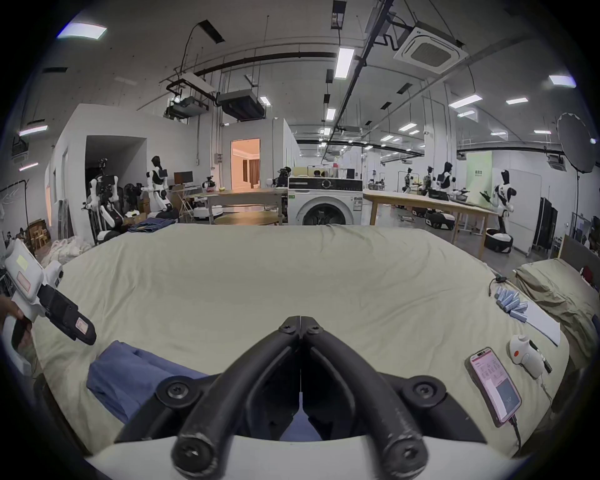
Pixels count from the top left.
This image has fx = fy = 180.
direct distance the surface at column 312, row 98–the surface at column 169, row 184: 22.6 feet.
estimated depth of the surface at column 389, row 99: 19.6 feet.
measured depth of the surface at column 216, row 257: 1.9 feet.
